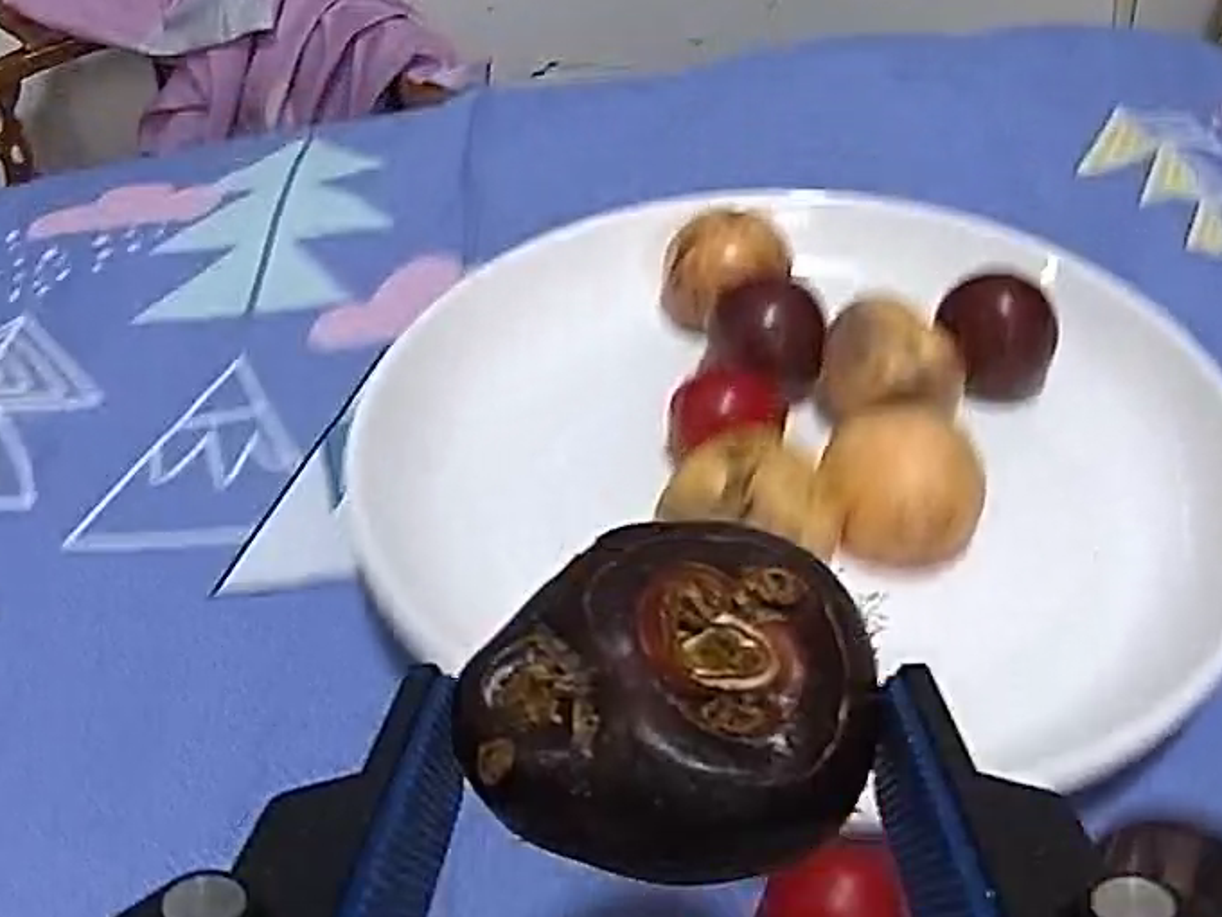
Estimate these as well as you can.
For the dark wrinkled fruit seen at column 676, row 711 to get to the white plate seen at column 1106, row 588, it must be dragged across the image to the right.
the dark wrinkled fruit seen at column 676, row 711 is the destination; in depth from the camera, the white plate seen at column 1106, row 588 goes closer
